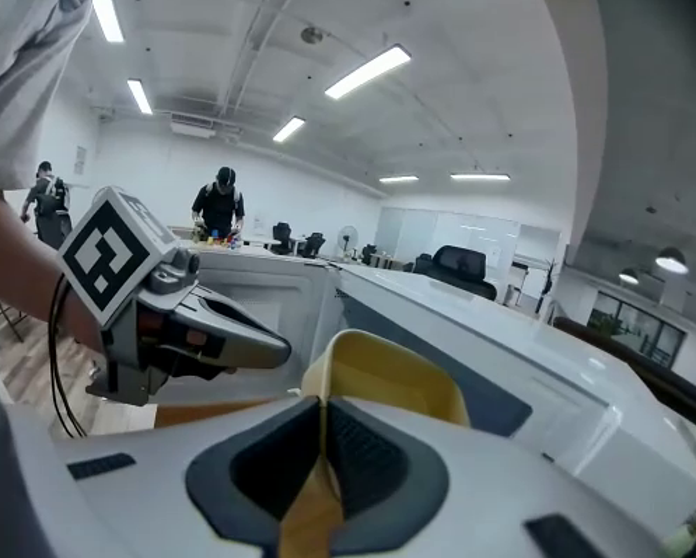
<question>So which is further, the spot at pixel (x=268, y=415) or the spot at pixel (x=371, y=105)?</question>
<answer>spot at pixel (x=371, y=105)</answer>
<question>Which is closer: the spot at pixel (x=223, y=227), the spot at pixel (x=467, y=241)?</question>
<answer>spot at pixel (x=223, y=227)</answer>
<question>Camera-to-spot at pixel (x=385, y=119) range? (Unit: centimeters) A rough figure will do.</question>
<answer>384</answer>
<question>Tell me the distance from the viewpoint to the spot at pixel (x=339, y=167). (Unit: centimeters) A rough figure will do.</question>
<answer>572</answer>
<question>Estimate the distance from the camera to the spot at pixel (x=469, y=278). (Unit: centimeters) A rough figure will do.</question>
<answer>123</answer>
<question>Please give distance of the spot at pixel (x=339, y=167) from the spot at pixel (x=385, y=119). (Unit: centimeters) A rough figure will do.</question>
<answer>215</answer>
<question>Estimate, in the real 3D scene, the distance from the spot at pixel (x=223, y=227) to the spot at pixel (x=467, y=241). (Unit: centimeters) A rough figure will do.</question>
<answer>502</answer>
